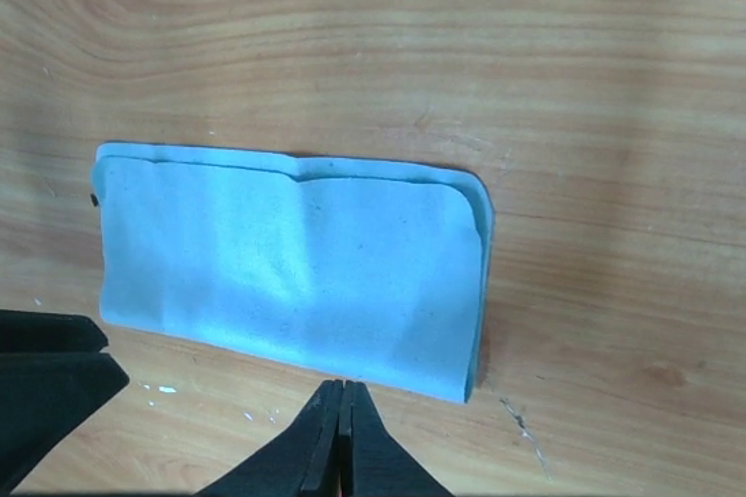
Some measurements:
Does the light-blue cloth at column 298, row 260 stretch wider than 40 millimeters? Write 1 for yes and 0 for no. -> 1
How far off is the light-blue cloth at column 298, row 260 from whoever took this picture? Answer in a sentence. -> The camera depth at the light-blue cloth at column 298, row 260 is 182 millimeters.
